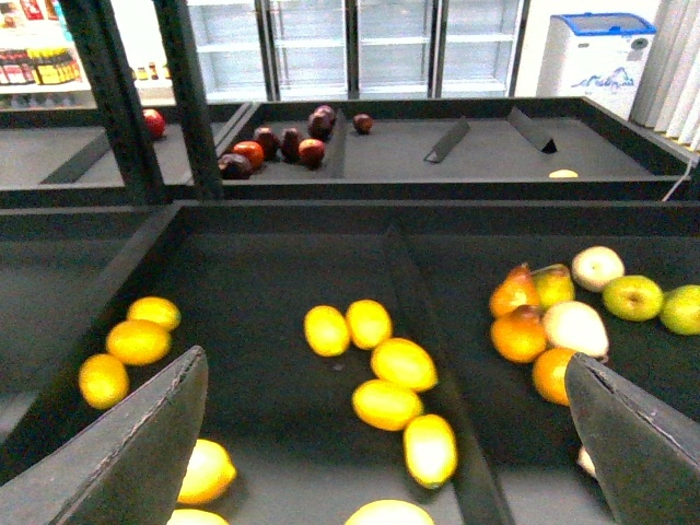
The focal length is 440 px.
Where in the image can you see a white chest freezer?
(596, 49)

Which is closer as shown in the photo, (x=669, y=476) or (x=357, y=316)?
(x=669, y=476)

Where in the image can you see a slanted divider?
(421,317)

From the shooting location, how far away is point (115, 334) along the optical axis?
0.624 metres

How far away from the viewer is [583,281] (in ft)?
2.487

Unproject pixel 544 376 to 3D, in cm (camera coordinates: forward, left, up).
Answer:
(55.9, -25.0, -14.1)

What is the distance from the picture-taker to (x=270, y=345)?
680mm

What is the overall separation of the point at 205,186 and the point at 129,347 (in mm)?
428

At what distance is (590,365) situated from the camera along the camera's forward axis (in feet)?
0.301

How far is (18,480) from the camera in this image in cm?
6.2

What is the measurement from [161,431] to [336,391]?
21.43 inches

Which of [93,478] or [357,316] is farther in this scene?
[357,316]

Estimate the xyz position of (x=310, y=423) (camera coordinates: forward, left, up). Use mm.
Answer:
(561, 52, -201)

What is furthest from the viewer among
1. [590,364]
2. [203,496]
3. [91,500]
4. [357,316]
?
[357,316]

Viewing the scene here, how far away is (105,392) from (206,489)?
0.206 meters

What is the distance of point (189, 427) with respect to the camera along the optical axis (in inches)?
3.50

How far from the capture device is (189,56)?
0.796 meters

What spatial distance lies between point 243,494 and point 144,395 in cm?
47.2

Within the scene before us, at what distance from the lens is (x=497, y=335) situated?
0.630m
